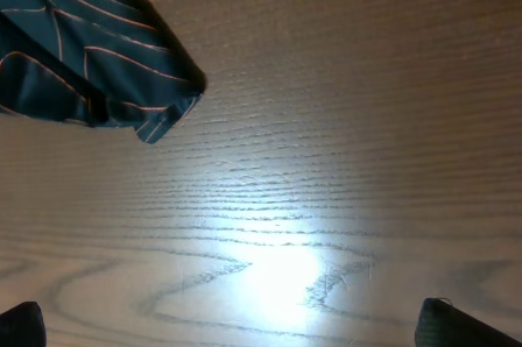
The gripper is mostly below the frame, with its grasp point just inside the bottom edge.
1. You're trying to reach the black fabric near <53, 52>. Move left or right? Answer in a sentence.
To bring the tool in line with the black fabric near <53, 52>, nudge it left.
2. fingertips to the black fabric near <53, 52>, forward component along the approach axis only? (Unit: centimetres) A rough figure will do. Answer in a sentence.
Looking down the gripper's axis, the fingertips are behind the black fabric near <53, 52> by 19cm.
